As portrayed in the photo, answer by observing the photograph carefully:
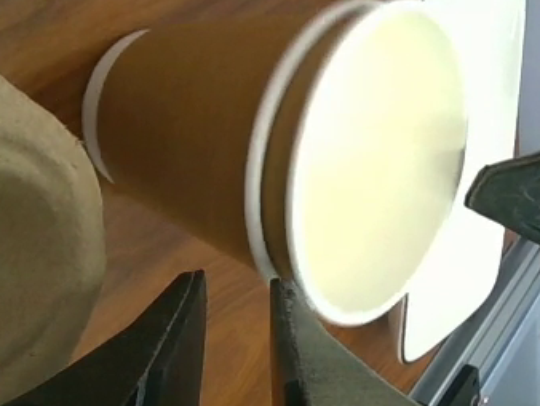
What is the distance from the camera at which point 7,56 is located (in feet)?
0.616

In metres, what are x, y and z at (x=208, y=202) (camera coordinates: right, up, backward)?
(-0.016, 0.000, -0.161)

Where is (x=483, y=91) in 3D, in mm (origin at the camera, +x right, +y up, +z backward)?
(135, 71, -393)

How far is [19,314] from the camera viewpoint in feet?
0.445

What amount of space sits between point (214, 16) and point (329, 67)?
124mm

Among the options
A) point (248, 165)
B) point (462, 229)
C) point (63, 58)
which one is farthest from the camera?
point (462, 229)

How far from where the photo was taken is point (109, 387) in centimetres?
8.2

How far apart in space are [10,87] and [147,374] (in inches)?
2.52

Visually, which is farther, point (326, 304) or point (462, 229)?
point (462, 229)

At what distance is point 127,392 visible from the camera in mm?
82

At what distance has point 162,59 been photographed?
185mm

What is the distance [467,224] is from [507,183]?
0.242m

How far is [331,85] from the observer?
0.457ft

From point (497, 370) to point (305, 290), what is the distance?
0.520m

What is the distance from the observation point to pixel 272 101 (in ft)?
0.466

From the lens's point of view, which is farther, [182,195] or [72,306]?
[182,195]

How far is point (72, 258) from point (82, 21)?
100 millimetres

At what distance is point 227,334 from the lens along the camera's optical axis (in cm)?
29.5

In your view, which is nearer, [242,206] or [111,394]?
[111,394]

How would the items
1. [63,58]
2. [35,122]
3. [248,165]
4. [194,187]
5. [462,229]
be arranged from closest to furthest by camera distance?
[35,122]
[248,165]
[194,187]
[63,58]
[462,229]

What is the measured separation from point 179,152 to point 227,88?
0.080 ft

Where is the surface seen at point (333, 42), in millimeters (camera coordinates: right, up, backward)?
(14, 37, -142)

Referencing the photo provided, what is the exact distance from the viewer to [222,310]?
0.946ft
